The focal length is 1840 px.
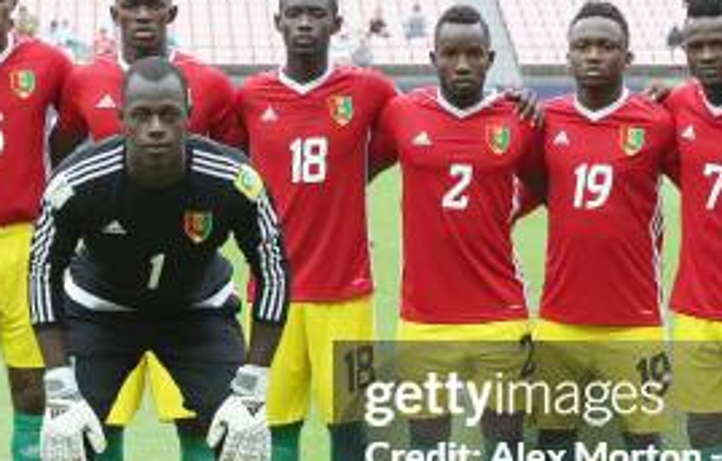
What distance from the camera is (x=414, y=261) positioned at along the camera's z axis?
23.0ft

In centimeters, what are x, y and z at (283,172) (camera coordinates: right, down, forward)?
(-29, -22, 699)

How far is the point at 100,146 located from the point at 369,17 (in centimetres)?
3352

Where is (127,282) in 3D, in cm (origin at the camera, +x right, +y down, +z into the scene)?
(-78, 18, 612)

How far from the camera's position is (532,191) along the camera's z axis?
7.20m

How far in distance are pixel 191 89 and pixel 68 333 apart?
1322mm

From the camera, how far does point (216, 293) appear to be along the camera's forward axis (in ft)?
20.6

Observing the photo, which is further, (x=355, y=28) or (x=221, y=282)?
(x=355, y=28)

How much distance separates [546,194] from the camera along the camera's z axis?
23.5 ft

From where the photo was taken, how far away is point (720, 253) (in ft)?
22.6

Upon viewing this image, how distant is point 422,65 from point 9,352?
97.0 ft

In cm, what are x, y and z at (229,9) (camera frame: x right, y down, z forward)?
(-279, -470, 3905)

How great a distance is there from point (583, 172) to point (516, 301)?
543 millimetres

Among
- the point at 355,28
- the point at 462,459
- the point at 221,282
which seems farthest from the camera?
the point at 355,28

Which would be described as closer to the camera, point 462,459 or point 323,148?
point 323,148

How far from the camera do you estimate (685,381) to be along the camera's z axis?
274 inches

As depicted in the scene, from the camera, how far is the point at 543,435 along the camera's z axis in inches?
280

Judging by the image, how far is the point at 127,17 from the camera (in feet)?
22.5

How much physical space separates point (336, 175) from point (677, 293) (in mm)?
1357

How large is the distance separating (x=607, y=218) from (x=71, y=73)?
2.14 m

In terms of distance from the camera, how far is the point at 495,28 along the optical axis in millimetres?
39297

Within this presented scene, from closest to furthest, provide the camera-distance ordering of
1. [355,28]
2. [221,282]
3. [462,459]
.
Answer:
[221,282]
[462,459]
[355,28]

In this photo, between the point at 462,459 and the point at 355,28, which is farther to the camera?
the point at 355,28
